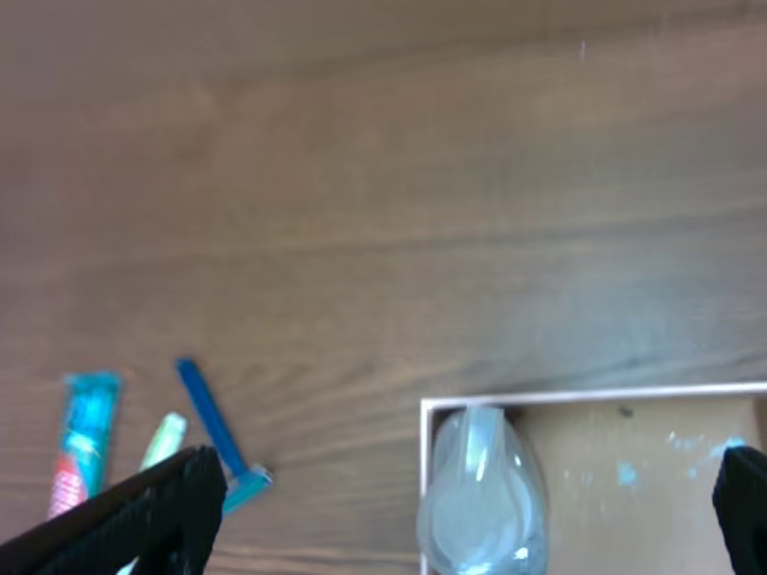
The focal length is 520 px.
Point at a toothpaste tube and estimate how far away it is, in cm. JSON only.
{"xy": [91, 385], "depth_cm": 38.5}
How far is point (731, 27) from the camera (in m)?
0.387
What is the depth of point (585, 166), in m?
0.377
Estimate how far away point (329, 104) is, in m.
0.428
